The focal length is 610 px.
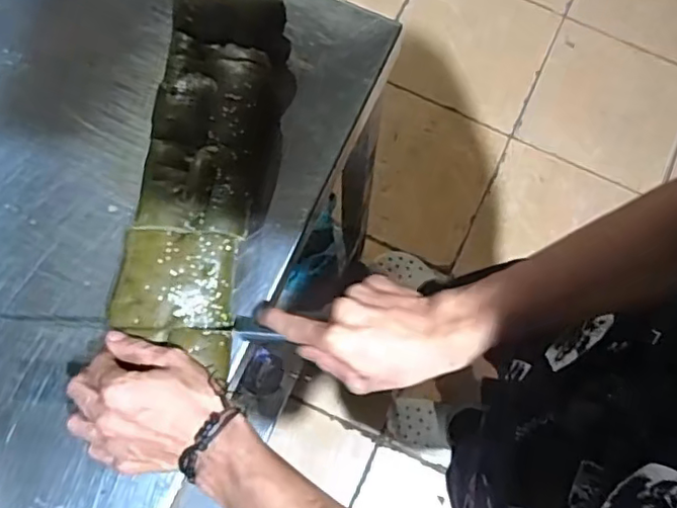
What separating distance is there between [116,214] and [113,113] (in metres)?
0.10

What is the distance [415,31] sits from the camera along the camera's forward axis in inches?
63.30

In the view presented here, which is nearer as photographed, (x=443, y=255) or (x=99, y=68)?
(x=99, y=68)

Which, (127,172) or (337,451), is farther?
(337,451)

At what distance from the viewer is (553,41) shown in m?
1.64

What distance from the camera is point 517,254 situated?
143.9 centimetres

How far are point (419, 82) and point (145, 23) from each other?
1050 mm

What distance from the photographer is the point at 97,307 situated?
0.55 meters

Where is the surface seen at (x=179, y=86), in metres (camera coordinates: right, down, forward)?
(-0.138, -0.147, 0.540)

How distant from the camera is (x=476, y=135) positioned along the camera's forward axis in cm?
154.8

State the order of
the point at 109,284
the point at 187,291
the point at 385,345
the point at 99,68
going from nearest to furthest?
the point at 385,345 → the point at 187,291 → the point at 109,284 → the point at 99,68

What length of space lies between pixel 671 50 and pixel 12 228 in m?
1.76

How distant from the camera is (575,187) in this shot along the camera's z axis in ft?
4.99

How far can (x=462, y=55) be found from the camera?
161.3 cm

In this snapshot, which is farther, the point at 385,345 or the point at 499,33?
the point at 499,33

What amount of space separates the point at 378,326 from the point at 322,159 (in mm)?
201

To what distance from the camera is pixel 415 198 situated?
4.878ft

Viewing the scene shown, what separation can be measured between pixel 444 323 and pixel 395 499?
102.2 cm

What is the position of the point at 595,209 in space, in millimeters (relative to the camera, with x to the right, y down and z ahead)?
(658, -113, 1514)

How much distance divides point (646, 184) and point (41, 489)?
5.001 feet

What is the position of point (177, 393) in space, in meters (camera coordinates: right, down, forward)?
(-0.114, 0.099, 0.440)

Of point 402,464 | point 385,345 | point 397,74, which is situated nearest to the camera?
point 385,345

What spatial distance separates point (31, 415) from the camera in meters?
0.52
